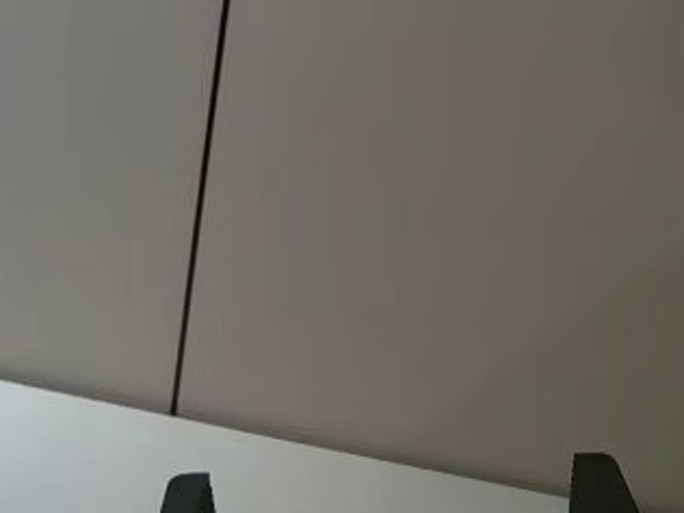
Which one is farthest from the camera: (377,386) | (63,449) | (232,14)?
(377,386)

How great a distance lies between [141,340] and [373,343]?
162 mm

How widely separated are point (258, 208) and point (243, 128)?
2.08 inches

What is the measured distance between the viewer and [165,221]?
0.563 meters

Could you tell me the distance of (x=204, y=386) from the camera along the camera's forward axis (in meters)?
0.608

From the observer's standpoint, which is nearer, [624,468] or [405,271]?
[405,271]

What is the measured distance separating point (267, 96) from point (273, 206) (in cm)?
7.1

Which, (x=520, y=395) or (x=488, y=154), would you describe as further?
(x=520, y=395)

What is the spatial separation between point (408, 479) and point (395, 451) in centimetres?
2.6

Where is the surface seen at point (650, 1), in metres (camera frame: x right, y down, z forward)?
(0.173, -0.143, 0.474)

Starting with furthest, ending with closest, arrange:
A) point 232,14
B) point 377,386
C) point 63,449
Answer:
point 377,386
point 63,449
point 232,14

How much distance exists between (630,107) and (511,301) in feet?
0.471

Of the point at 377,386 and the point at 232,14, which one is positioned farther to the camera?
the point at 377,386

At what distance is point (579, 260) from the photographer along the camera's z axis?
0.539 m

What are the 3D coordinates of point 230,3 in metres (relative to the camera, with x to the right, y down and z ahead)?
(-0.065, -0.148, 0.504)

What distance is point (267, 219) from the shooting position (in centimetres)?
55.4

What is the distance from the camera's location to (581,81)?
1.625 feet

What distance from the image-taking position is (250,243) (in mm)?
562

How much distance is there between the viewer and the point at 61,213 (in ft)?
1.866

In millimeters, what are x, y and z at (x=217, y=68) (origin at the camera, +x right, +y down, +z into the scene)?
(-75, -114, 522)

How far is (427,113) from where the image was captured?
1.688 feet

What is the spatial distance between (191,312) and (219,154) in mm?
115

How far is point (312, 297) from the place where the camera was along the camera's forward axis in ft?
1.876
